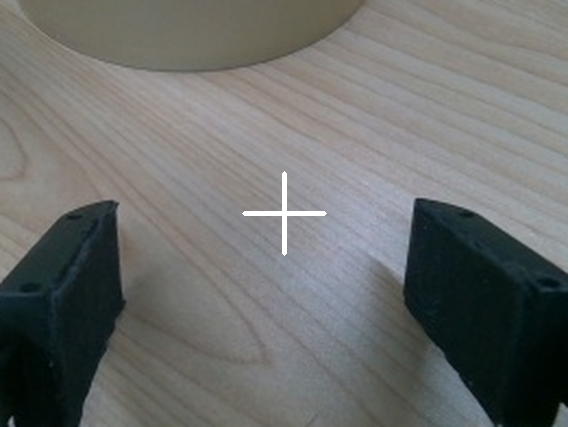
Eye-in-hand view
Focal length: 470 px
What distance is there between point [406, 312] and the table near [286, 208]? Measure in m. 0.036
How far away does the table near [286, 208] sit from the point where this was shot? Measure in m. 0.118
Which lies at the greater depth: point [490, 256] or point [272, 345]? point [272, 345]
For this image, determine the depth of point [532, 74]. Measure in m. 0.148
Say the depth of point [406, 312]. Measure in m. 0.109
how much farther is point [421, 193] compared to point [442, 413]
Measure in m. 0.025
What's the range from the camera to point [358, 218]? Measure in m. 0.119
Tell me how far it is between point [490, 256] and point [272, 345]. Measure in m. 0.048
